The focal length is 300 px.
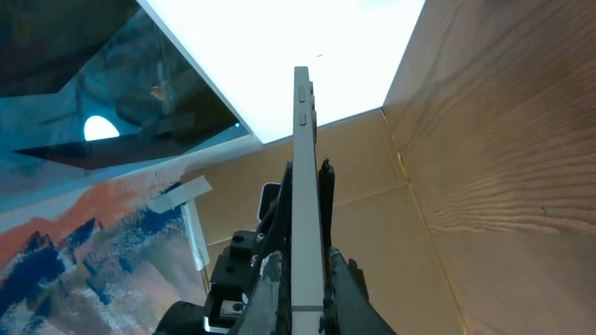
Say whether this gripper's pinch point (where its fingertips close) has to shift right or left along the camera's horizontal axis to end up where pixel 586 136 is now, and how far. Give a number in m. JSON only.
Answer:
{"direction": "right", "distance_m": 0.250}

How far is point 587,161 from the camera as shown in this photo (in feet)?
0.863

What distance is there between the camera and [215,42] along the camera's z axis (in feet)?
1.391

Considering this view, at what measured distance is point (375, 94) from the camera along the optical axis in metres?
0.733

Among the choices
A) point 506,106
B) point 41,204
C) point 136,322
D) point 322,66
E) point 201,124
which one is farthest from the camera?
point 41,204

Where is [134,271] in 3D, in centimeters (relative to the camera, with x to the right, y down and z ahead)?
(-44.0, 28.8, 82.1)

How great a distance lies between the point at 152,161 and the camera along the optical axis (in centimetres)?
87.1

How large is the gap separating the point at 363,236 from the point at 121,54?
64.6 cm

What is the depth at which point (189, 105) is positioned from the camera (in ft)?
2.081

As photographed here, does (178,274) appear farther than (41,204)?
No

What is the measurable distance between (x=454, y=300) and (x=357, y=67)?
59.3 centimetres

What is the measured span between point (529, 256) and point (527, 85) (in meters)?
0.224

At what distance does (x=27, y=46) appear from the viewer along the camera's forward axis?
1.383 feet

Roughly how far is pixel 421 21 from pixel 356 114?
0.370 meters

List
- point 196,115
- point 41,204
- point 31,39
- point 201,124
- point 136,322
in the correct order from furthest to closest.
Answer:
point 41,204
point 136,322
point 201,124
point 196,115
point 31,39

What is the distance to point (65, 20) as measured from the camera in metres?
0.397

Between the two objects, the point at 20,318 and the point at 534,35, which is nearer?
the point at 534,35

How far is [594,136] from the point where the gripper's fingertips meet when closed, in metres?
0.299

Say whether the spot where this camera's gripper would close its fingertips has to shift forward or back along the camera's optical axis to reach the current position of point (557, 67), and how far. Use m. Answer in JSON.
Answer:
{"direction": "forward", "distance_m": 0.169}

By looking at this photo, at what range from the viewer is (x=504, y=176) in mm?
384

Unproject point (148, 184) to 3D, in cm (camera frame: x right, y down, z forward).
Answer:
(-41.7, 5.3, 85.6)

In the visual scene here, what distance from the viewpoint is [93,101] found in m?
0.561

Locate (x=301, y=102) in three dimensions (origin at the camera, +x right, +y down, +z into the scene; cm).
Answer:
(0.3, -2.9, 14.1)

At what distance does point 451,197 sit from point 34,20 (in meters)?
0.700

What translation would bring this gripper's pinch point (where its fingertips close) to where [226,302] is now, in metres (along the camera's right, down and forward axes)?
(-0.043, 0.052, 0.097)

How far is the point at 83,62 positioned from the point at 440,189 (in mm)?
669
